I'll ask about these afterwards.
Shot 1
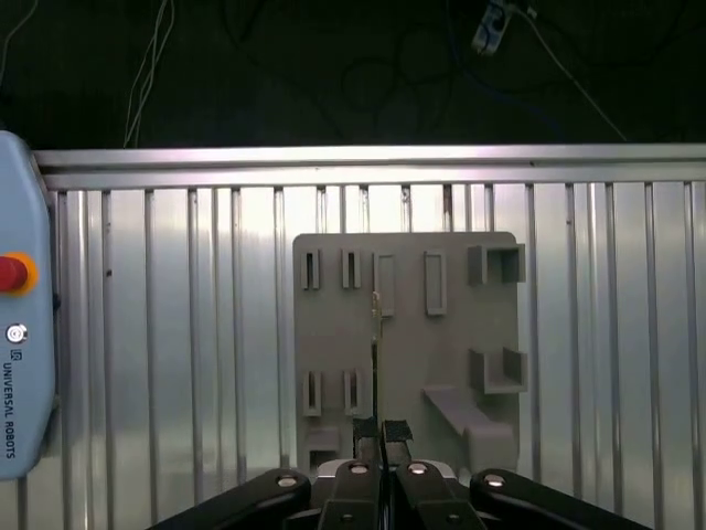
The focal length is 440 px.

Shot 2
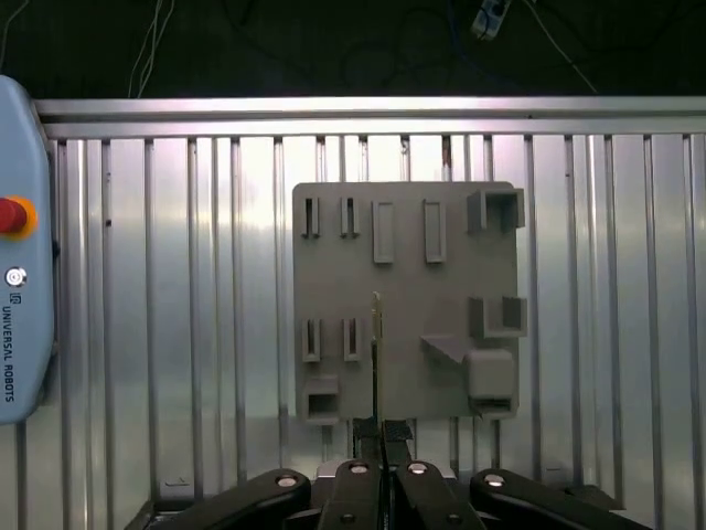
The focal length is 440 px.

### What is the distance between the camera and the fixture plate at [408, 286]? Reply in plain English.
From the lens, the fixture plate at [408, 286] is about 15.8 in away.

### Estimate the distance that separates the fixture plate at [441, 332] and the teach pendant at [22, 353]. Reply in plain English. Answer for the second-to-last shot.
The Euclidean distance from the fixture plate at [441, 332] to the teach pendant at [22, 353] measures 14.2 in.

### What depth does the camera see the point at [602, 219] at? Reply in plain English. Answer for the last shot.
The point at [602, 219] appears at a camera distance of 16.5 in.

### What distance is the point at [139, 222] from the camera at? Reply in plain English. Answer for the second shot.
The estimated depth of the point at [139, 222] from the camera is 15.8 in.

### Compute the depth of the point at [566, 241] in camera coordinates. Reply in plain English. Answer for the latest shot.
From where the picture was taken, the point at [566, 241] is about 16.4 in away.

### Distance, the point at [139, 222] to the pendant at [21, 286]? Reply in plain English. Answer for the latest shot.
In the real scene, the point at [139, 222] and the pendant at [21, 286] are separated by 4.2 in, point to point.

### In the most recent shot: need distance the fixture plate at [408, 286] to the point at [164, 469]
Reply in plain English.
The distance separating the fixture plate at [408, 286] and the point at [164, 469] is roughly 11.0 in.

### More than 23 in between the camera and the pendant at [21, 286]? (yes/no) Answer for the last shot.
No.

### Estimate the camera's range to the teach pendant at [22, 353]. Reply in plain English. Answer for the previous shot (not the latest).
The teach pendant at [22, 353] appears at a camera distance of 14.3 in.

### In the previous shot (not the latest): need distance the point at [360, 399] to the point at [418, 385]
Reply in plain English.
A straight line from the point at [360, 399] to the point at [418, 385] would be 2.4 in long.

